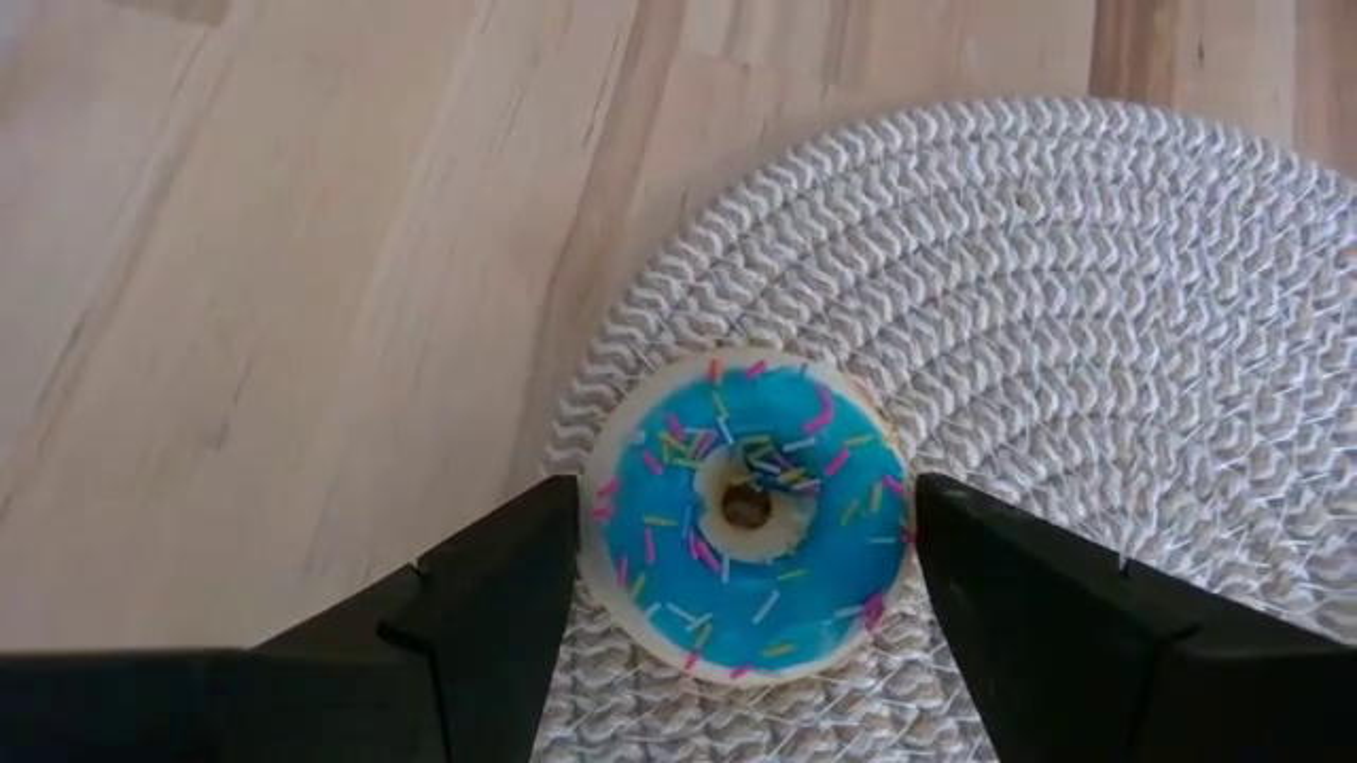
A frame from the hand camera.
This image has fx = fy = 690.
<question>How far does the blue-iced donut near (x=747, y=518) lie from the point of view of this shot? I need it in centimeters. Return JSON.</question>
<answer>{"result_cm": 9.7}</answer>
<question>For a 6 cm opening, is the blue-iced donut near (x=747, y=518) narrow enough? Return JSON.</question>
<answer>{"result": true}</answer>
